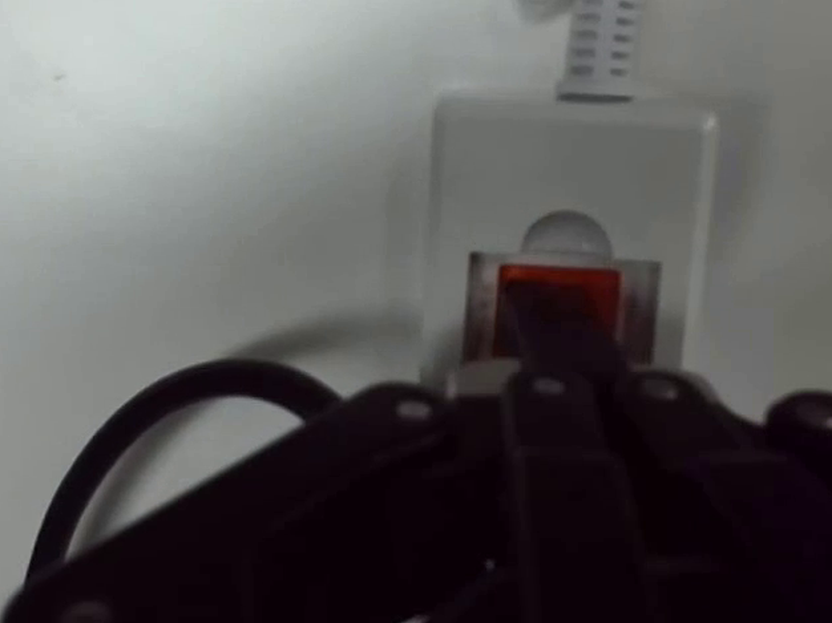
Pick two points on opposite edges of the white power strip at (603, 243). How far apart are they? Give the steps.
Actual size ≈ 4.8 cm
Endpoints: (429, 238), (705, 246)
Size in the image = √((705 - 429)² + (246 - 238)²) = 276 px
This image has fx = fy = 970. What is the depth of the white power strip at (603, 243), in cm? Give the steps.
Depth = focal length · actual size / size in the image = 970 · 4.8 / 276 = 16.9 cm
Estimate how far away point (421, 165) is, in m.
0.21
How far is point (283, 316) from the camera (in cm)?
21.5
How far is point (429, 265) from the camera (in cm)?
17.3
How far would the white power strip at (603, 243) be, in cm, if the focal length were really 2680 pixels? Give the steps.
Depth = focal length · actual size / size in the image = 2680 · 4.8 / 276 = 46.6 cm
